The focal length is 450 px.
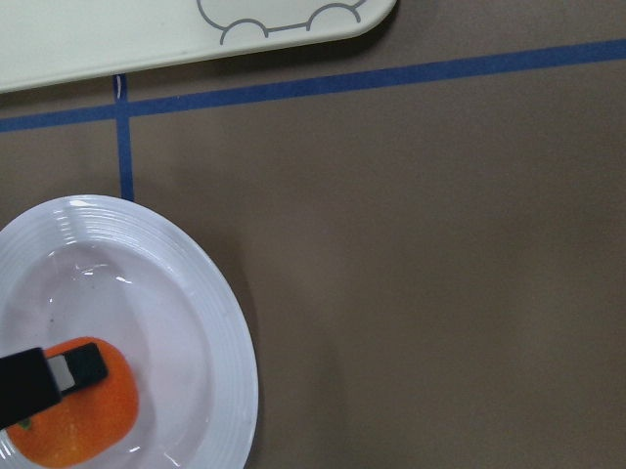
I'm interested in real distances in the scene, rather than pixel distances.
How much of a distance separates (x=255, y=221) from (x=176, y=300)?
71mm

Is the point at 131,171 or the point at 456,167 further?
the point at 131,171

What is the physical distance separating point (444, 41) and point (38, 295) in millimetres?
308

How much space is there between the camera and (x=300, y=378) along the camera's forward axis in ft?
0.930

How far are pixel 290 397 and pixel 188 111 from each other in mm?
194

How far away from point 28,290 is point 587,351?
347 millimetres

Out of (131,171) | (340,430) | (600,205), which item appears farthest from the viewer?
(131,171)

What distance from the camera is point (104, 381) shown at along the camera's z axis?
0.262 metres

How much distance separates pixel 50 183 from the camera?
0.324 meters

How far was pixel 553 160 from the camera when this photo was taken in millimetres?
240

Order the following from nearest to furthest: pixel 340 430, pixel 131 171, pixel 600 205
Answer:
pixel 600 205, pixel 340 430, pixel 131 171

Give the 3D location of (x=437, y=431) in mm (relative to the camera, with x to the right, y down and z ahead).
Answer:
(72, 116, 264)

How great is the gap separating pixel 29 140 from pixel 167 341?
0.179 metres

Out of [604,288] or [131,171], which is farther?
[131,171]

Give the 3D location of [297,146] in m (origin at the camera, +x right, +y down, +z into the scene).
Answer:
(-0.010, -0.053, 0.275)

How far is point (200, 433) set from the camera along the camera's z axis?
279 mm

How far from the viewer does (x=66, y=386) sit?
245 millimetres

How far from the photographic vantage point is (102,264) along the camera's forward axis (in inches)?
11.74

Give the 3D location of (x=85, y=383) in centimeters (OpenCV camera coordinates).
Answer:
(-12.8, 8.4, 25.3)

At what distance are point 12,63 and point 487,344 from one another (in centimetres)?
37.0

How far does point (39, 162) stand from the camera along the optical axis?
325 millimetres

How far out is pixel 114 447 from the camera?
306 millimetres

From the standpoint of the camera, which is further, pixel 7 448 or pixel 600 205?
pixel 7 448
